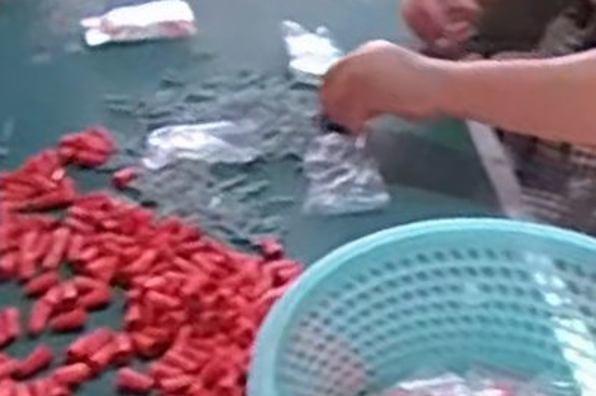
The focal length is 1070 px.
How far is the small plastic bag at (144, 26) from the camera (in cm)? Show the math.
Edge pixels: (82, 28), (194, 15)
Real size ≈ 11.4 cm
Size in pixels = √((194 − 82)² + (28 − 15)²) = 113 px
Distance = focal length × real size / size in pixels = 1070 × 11.4 / 113 = 107.9 cm
